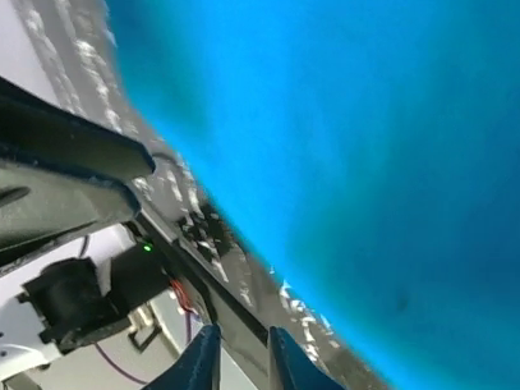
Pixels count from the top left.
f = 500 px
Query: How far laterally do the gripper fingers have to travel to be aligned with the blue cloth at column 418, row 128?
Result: Probably 37 millimeters right.
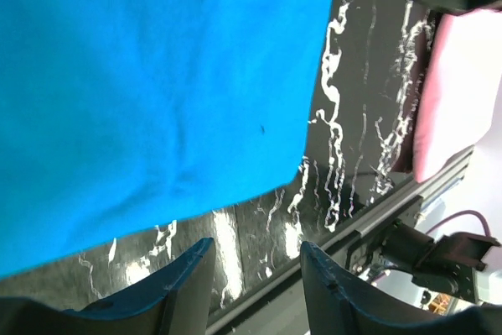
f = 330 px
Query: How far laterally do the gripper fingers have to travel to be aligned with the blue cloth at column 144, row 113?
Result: Probably 60 millimeters left.
